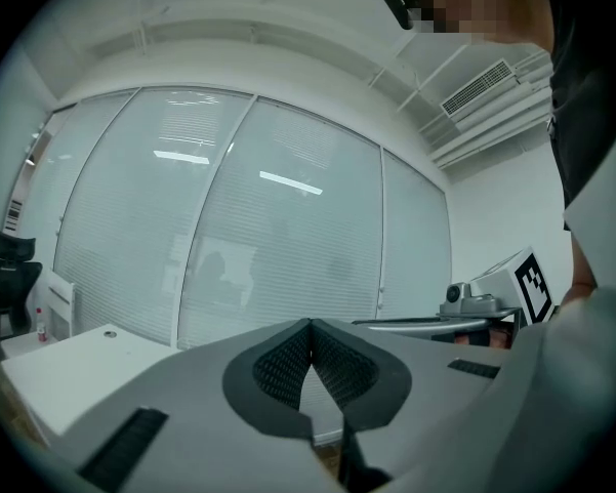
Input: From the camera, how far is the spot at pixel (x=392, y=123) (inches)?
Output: Approx. 49.1 inches
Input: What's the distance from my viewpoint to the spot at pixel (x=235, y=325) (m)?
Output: Approx. 0.634 meters
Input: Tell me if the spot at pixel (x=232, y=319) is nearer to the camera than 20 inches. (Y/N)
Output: N
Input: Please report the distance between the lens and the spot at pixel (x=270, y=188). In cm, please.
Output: Approx. 77.0 centimeters
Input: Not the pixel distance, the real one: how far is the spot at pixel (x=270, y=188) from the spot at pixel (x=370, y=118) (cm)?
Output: Approx. 123.7 centimeters
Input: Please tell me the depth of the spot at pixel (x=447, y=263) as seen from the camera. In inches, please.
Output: Approx. 47.8 inches
